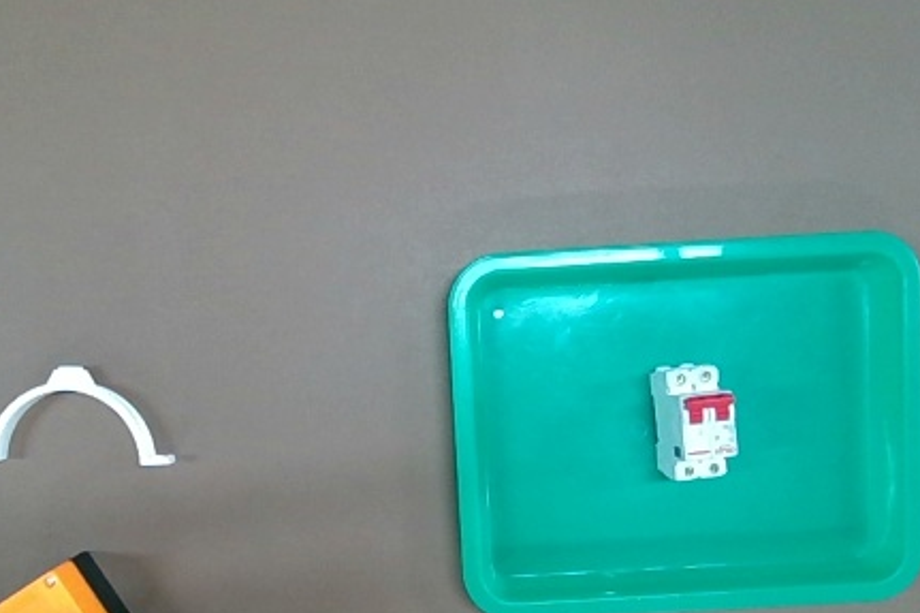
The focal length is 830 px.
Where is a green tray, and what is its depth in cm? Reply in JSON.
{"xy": [807, 323], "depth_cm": 60.3}
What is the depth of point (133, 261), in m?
0.611
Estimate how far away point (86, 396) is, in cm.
62.0
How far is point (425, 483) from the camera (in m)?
0.621
